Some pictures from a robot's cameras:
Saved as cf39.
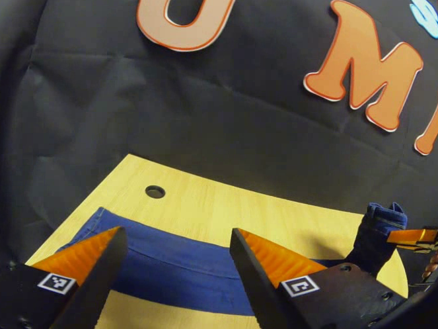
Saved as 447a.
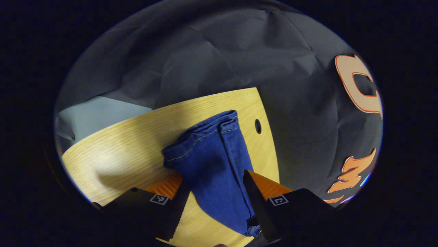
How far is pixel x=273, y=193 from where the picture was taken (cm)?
It's roughly 7.5 centimetres from the lens.

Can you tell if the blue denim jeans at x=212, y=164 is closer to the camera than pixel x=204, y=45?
yes

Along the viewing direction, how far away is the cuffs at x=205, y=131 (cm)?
Roughly 19.1 centimetres from the viewpoint.

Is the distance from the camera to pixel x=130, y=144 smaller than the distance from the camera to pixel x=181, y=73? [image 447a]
yes

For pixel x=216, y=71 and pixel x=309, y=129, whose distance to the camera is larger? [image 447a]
Pixel x=216, y=71 lies farther out.

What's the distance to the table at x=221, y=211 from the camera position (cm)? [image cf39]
It's about 61.6 centimetres away.

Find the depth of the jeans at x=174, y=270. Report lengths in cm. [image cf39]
It's roughly 37.5 centimetres from the lens.

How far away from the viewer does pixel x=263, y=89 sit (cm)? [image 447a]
Roughly 47.2 centimetres from the viewpoint.

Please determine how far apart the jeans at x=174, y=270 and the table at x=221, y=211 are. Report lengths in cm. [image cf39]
Around 27.2 centimetres, point to point.

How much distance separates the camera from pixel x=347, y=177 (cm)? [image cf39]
Approximately 67.0 centimetres.

